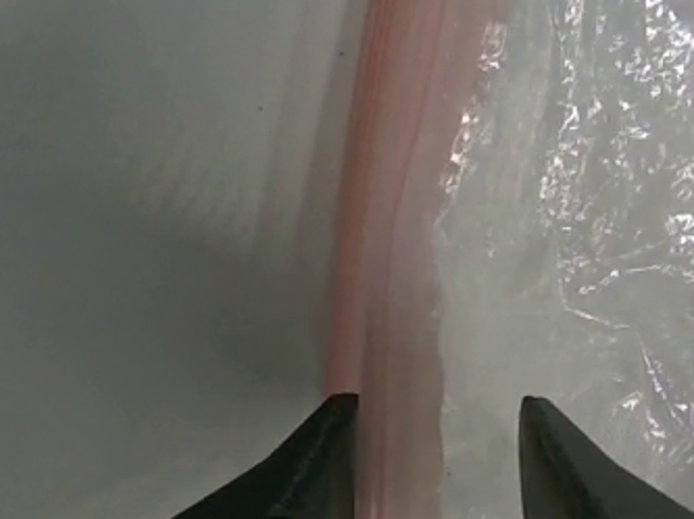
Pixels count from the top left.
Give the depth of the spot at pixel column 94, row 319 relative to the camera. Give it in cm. Roughly 12.7 centimeters.
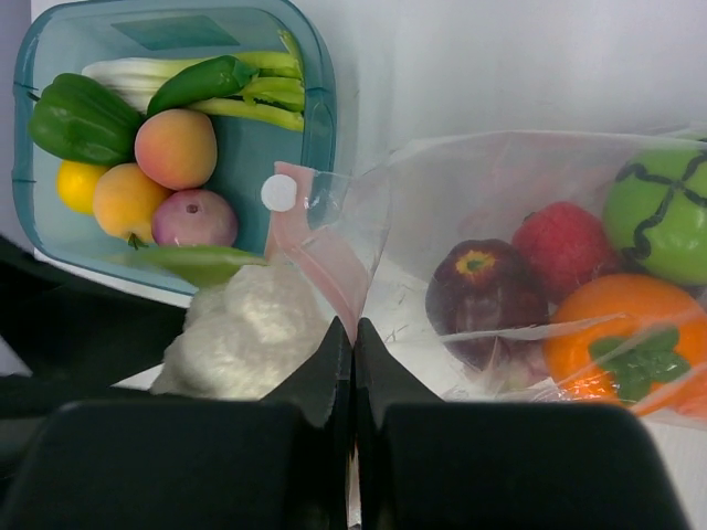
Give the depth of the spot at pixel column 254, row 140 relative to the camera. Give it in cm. Roughly 42.9 centimeters.
